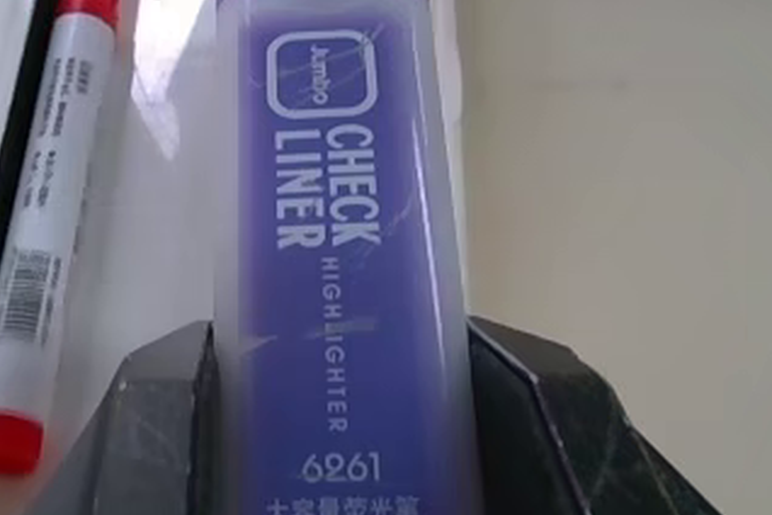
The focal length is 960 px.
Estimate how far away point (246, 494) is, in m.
0.083
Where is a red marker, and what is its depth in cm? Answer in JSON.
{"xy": [18, 370], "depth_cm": 16.9}
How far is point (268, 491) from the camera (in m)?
0.083
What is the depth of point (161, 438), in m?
0.075
